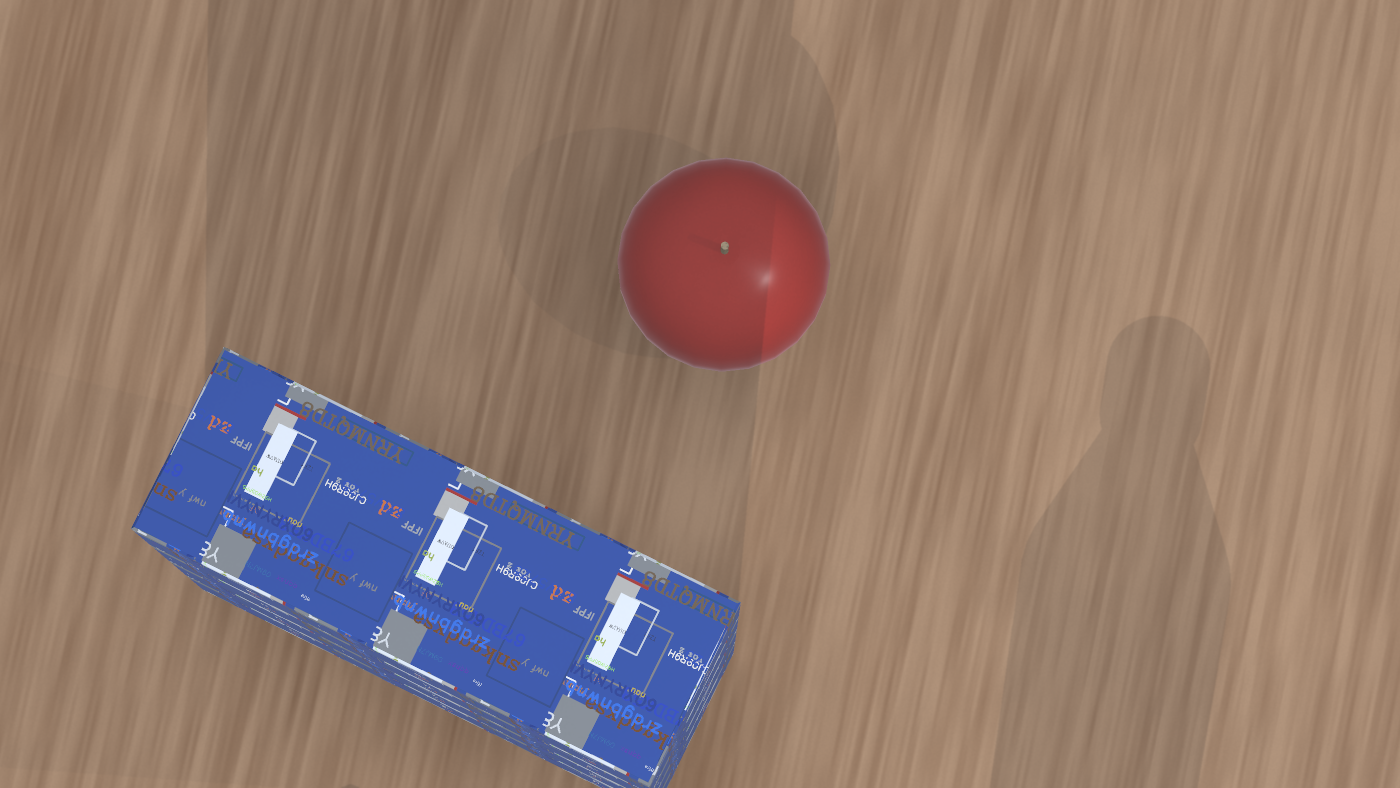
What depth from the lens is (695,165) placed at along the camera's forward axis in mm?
1624

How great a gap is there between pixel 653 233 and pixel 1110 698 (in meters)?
0.213

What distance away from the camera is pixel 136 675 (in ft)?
5.411

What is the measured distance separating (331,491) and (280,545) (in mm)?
21

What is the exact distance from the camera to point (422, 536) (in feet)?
4.706

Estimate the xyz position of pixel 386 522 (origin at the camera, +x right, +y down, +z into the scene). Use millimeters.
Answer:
(-88, 36, 1435)

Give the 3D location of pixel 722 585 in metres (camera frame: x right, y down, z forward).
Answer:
(0.007, 0.062, 1.653)

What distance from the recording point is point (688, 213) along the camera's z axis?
160.7cm

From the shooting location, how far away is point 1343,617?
65.06 inches

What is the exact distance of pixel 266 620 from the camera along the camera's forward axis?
1641 mm

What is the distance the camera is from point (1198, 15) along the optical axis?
5.498 ft

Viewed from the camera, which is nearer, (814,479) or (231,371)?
(231,371)

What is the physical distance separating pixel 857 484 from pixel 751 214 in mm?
106

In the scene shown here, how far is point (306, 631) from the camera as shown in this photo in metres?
1.558

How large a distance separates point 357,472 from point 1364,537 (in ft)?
1.255

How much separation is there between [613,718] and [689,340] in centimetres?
21.5

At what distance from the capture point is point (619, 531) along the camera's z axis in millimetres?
1655

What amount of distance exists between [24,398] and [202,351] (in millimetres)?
60

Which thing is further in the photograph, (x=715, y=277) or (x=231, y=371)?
(x=715, y=277)

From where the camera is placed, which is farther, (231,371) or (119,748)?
(119,748)

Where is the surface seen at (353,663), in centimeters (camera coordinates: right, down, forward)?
(-11.1, 8.7, 163.7)
